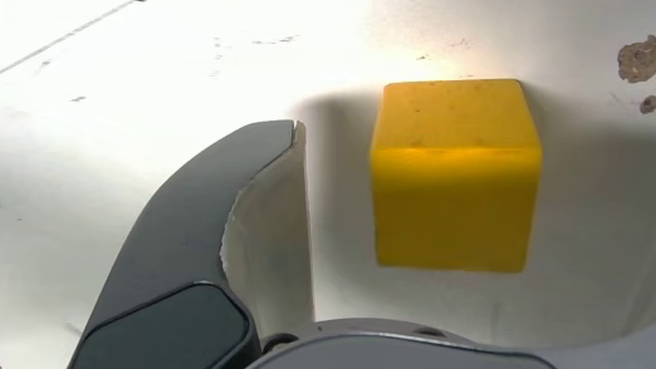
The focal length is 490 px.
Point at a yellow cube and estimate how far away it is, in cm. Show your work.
Pixel: (454, 178)
Endpoints: (371, 175), (539, 175)
Apparent size = 539 − 371 = 168 px
Physical size ≈ 3.5 cm
Distance = focal length × physical size ÷ apparent size = 490 × 3.5 ÷ 168 = 10.2 cm
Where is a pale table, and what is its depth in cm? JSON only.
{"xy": [38, 207], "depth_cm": 22.6}
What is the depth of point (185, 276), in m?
0.076
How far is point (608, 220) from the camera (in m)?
0.162
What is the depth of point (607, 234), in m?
0.165
